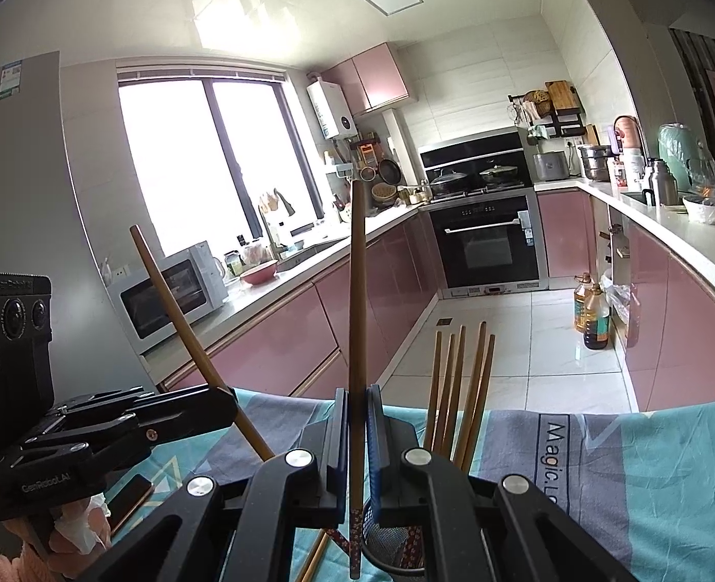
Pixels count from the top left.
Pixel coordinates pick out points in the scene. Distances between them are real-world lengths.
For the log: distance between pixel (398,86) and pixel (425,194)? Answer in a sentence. Measured in 3D, the distance from pixel (398,86) to pixel (425,194) is 99.0 cm.
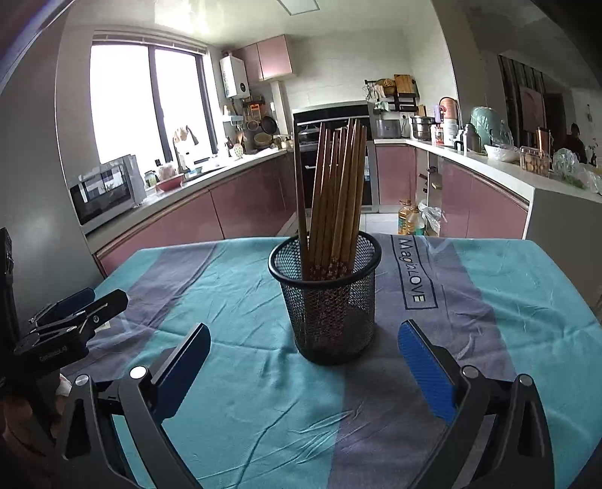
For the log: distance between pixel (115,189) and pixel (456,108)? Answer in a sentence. Measured in 3D, the distance from pixel (115,189) to pixel (456,108) is 206.5 cm.
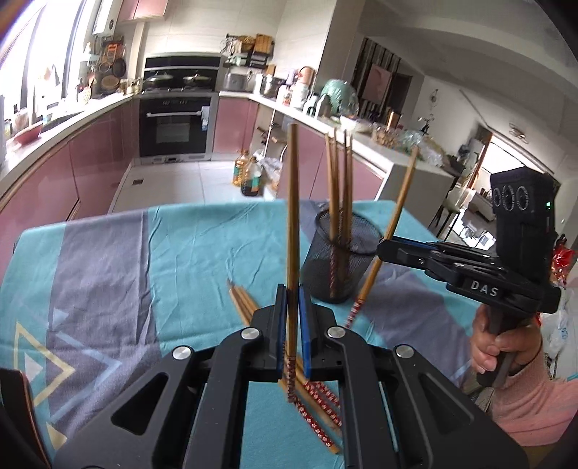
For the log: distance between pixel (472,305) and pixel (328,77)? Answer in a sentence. Measured in 3D, the distance from pixel (472,305) to pixel (328,77) is 189.8 cm.
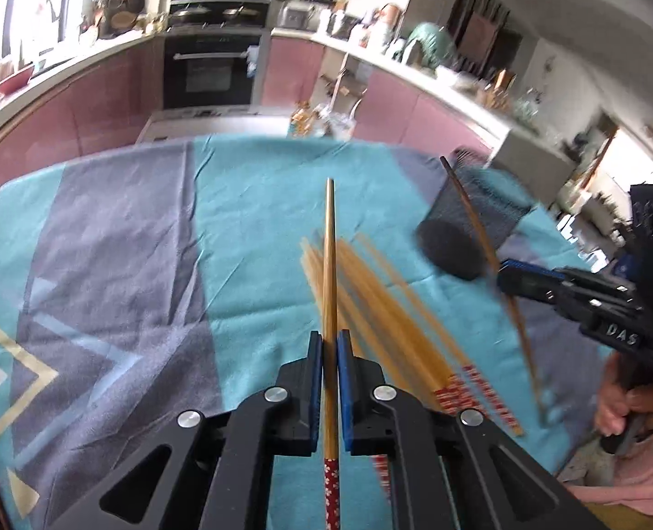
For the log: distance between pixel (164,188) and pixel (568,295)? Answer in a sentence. Measured in 3D, the distance from pixel (164,188) to pixel (568,295) is 32.2 cm.
